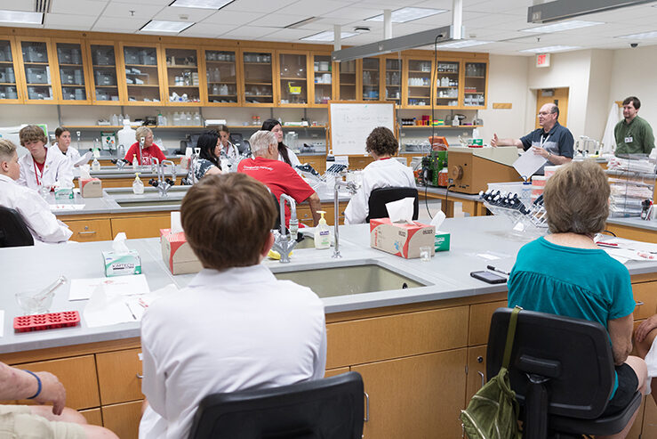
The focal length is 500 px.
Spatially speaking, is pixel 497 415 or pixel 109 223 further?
pixel 109 223

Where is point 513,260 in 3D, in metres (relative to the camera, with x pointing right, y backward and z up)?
(0.80, -2.19, -0.18)

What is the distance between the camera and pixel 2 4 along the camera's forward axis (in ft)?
17.5

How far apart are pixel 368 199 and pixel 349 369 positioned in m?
1.93

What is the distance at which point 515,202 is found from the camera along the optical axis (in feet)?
8.52

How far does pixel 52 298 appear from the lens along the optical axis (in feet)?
5.44

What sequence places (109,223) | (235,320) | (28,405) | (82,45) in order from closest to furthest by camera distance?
(235,320) → (28,405) → (109,223) → (82,45)

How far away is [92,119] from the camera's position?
785 cm

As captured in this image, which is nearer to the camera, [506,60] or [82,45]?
[82,45]

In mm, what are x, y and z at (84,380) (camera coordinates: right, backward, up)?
(-699, -1444, -460)

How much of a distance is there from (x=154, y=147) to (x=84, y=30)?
85.3 inches

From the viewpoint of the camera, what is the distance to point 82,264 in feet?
6.85

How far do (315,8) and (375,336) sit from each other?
486 cm

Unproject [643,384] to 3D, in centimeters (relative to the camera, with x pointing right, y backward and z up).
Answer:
(107, -172, -56)

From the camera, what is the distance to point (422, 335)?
1817 millimetres

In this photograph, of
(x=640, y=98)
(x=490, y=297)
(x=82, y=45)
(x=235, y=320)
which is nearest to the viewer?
(x=235, y=320)

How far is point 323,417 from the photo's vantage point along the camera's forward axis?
1.01 m

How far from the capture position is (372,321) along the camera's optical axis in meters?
1.73

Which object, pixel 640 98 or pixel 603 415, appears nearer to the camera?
pixel 603 415

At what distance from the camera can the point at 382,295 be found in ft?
5.73

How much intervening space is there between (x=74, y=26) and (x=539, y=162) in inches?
245

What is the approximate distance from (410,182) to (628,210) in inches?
55.6

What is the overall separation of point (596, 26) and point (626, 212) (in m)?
4.84
